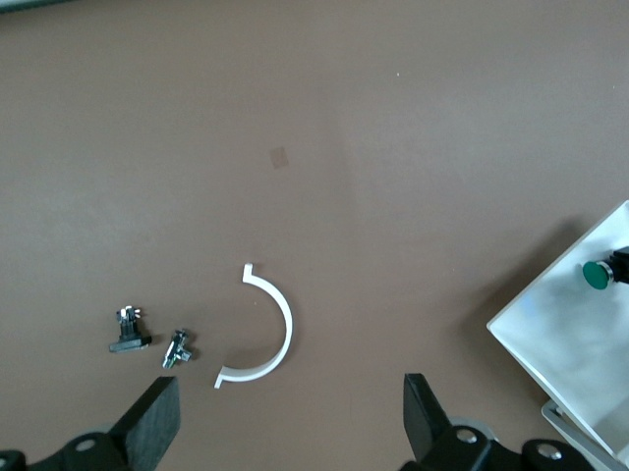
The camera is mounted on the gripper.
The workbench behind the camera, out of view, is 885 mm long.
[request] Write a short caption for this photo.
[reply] Gripper above scattered parts
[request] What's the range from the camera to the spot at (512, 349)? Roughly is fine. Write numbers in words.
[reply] fifty centimetres
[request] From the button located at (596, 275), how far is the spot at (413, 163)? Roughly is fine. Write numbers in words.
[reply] twenty-eight centimetres
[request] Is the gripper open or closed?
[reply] Wide open
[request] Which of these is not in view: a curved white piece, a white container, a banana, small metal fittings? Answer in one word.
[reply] Banana
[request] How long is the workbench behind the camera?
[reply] The workbench is 885 mm long.
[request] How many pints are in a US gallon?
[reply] Eight pints
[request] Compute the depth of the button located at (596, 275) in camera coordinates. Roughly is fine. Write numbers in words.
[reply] forty-nine centimetres
